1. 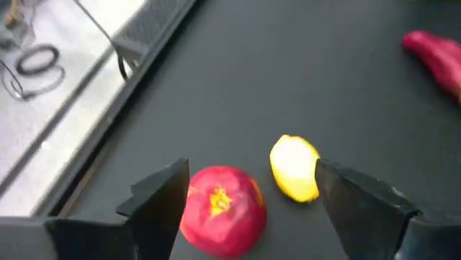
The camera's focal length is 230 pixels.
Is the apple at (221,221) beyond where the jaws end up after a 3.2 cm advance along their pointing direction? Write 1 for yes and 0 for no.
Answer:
1
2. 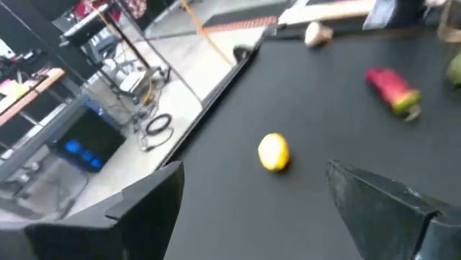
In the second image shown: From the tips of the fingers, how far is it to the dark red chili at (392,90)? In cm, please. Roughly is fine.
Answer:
38 cm
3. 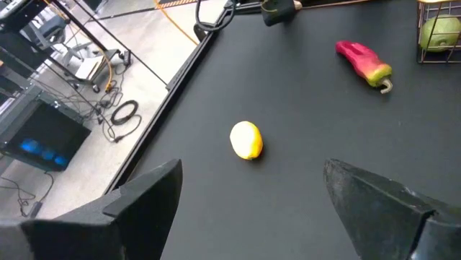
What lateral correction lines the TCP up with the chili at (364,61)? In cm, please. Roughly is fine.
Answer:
19 cm to the right
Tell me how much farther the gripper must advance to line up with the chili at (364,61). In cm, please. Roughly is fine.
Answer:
28 cm
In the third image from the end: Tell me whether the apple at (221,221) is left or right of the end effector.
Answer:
left
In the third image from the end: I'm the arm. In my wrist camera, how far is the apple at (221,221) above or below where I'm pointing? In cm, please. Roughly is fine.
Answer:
7 cm down
